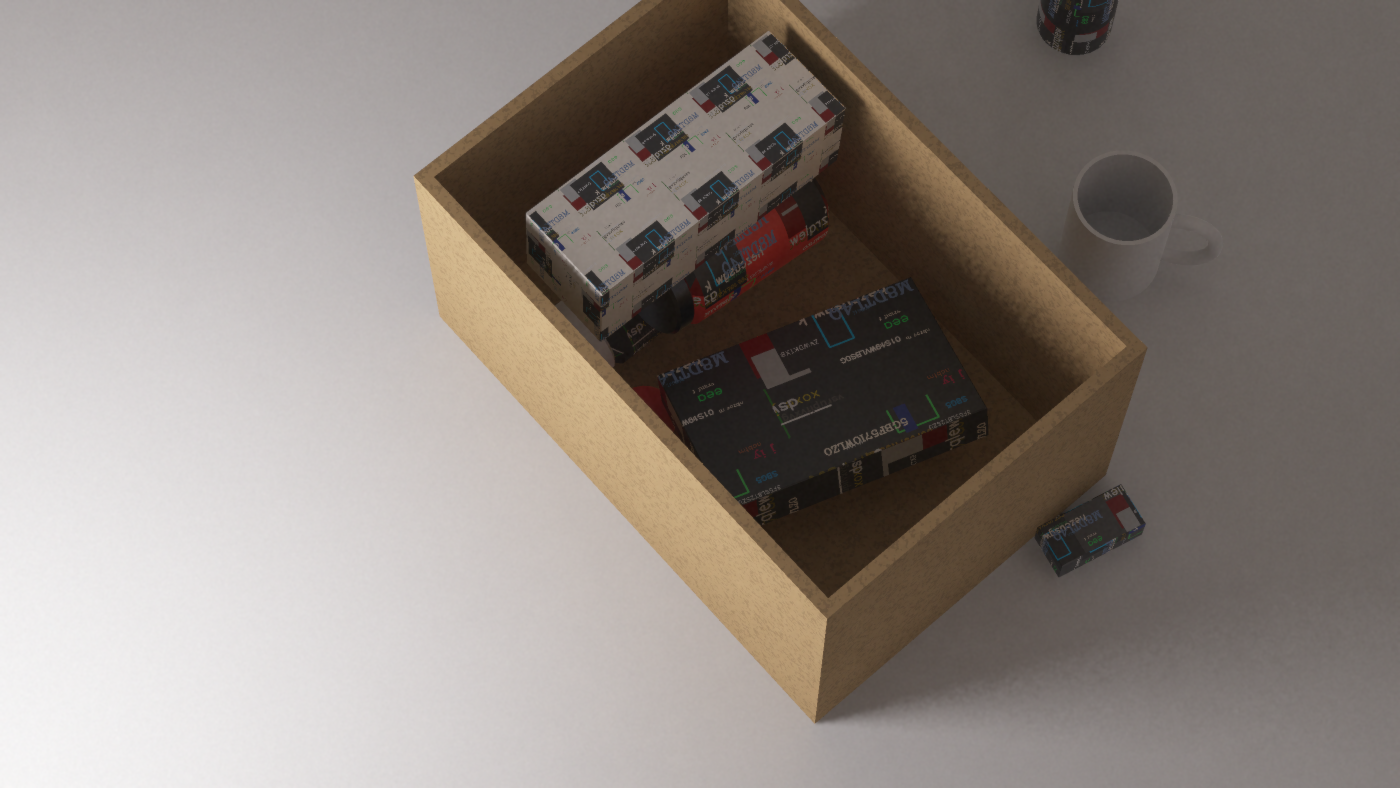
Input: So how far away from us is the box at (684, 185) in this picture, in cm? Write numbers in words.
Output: Two hundred three centimetres
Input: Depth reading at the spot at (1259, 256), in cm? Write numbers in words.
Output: Two hundred twenty-four centimetres
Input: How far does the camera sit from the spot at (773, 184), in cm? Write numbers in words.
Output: Two hundred seven centimetres
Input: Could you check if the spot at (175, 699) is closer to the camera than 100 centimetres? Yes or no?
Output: No
